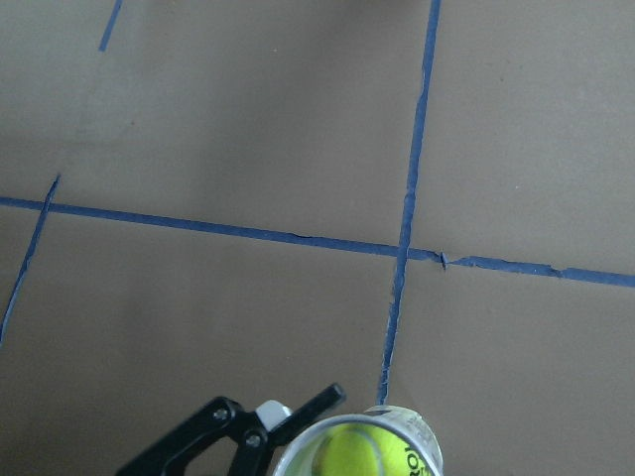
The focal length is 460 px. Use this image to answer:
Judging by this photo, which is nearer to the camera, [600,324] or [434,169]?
[600,324]

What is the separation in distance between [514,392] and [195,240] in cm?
32.2

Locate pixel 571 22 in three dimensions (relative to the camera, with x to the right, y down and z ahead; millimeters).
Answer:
(251, -212, 452)

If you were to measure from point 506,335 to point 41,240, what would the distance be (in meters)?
0.483

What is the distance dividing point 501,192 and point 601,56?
16.9cm

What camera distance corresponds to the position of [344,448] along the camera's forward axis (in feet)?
0.718

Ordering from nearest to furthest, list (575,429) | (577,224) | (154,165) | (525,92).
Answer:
(575,429) < (577,224) < (525,92) < (154,165)

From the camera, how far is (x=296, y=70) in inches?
19.71

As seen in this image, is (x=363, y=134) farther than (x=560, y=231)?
Yes

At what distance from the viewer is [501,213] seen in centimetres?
41.3

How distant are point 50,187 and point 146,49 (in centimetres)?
19.9

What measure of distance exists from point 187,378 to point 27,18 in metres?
0.534

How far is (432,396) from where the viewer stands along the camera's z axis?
0.382 meters

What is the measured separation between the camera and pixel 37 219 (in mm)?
512

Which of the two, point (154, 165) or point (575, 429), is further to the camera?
point (154, 165)

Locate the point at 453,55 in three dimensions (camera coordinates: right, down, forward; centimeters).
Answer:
(13.8, -18.5, 46.8)

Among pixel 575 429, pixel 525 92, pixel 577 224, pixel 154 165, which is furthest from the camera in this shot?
pixel 154 165

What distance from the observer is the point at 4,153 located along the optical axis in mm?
550

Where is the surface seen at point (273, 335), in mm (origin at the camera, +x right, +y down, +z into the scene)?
(-42, 91, 423)

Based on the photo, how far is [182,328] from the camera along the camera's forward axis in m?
0.442

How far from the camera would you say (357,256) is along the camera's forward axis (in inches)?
16.85

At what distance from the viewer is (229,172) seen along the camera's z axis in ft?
1.578

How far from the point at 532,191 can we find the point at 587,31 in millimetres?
179
